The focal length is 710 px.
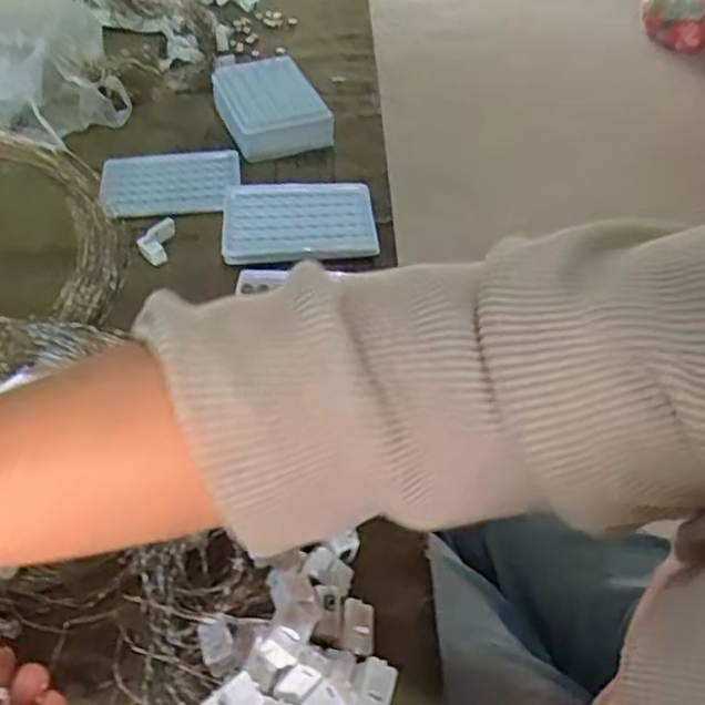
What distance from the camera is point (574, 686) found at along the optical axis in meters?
0.568

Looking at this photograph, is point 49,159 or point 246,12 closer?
point 49,159

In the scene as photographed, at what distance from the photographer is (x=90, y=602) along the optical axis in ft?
1.262

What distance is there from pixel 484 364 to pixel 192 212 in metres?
0.475

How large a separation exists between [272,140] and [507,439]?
0.553 metres

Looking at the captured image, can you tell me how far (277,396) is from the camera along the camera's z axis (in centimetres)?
24.9

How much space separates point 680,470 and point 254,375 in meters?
0.145

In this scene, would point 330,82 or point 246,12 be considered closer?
point 330,82

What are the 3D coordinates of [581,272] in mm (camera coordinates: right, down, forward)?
(77, -27, 241)

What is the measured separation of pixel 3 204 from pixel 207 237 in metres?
0.190

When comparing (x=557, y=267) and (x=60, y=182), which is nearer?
(x=557, y=267)

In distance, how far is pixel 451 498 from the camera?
0.269 meters

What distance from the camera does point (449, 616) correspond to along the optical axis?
575 mm

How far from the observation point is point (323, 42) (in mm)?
938

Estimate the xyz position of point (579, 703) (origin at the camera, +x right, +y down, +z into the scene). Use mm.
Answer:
(174, 270, 548)

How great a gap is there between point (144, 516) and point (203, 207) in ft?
1.420

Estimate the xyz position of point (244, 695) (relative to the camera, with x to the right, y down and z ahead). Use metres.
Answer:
(-0.049, 0.156, 0.324)

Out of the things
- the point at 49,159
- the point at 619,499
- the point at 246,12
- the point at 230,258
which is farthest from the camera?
the point at 246,12

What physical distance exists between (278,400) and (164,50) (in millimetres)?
790

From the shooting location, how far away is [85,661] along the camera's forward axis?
0.372m

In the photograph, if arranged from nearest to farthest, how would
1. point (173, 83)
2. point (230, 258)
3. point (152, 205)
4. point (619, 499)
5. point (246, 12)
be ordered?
point (619, 499)
point (230, 258)
point (152, 205)
point (173, 83)
point (246, 12)

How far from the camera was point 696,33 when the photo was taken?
2497mm

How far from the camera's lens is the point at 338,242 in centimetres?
60.6
